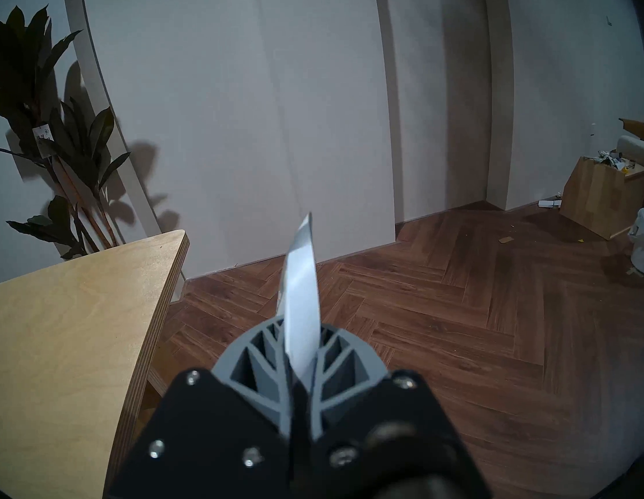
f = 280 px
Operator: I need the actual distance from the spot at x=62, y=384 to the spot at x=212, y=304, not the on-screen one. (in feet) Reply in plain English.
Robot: 4.3 feet or so.
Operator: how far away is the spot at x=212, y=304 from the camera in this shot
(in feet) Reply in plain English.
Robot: About 4.7 feet from the camera.
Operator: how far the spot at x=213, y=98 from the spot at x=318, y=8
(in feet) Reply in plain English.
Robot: approx 2.0 feet
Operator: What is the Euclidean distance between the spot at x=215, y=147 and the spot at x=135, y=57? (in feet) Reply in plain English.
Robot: approx 1.8 feet
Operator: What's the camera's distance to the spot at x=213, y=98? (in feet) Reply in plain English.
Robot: Around 4.1 feet.
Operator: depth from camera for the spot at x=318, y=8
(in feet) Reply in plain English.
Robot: Around 3.4 feet.
